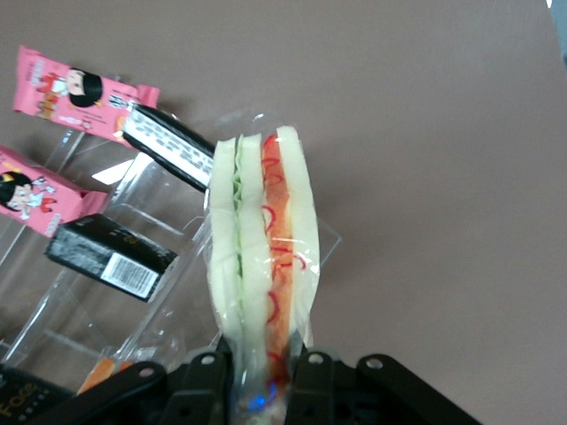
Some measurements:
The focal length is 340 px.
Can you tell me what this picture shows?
A black gripper is at a sandwich in clear wrapping, next to a clear plastic holder with pink cartoon packets and small black boxes, all above a plain greyish-brown surface.

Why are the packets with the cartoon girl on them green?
They aren't green; the packets with the cartoon girl are pink.

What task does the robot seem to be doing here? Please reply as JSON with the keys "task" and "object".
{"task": "gripping or picking up an item", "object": "wrapped sandwich"}

Are the camera and the spot at pixel (4, 200) separated by more than 7.9 inches?
yes

What's the range from the camera to the sandwich located at (261, 257)? Answer in inches. A rough figure will do.
6 inches

Estimate the distance from the camera to the spot at pixel (484, 222). Answer in inches. A rough figure will do.
15 inches

